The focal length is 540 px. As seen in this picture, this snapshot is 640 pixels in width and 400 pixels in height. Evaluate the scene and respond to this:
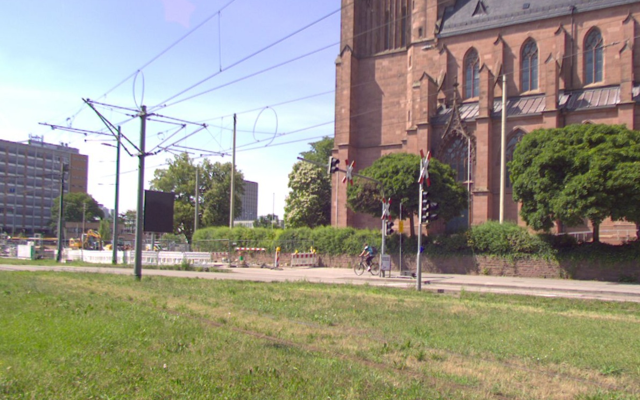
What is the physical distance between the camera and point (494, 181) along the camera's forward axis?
4190 centimetres

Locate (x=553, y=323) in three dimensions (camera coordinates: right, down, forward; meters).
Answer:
(5.12, 2.62, 11.35)

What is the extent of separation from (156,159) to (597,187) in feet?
65.8

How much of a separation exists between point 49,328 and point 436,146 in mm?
38645

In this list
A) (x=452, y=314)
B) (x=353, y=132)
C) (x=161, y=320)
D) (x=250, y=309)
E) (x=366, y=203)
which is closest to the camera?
(x=161, y=320)

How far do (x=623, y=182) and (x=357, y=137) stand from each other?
3323 cm

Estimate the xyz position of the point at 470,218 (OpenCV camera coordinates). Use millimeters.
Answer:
(12326, 1443, 43105)

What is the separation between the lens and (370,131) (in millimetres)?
54548

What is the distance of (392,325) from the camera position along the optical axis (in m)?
11.0

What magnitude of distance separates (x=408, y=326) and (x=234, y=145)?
42.5 m

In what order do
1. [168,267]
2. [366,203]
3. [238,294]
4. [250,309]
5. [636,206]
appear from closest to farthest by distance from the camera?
[250,309], [238,294], [636,206], [366,203], [168,267]

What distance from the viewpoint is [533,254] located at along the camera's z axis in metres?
28.9

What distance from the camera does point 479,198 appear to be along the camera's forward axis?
40912 millimetres

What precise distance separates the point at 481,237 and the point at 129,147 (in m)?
19.5

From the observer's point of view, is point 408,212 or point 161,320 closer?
point 161,320

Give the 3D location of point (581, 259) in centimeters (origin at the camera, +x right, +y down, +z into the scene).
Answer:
(1362, 299, 2701)

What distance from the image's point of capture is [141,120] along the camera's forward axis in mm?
23926

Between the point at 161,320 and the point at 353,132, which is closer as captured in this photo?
the point at 161,320

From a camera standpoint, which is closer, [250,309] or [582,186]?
[250,309]

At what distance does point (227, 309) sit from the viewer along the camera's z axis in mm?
14068

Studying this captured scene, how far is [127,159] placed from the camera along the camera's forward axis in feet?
78.5

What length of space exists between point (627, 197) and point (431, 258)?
476 inches

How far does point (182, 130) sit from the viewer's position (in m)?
26.0
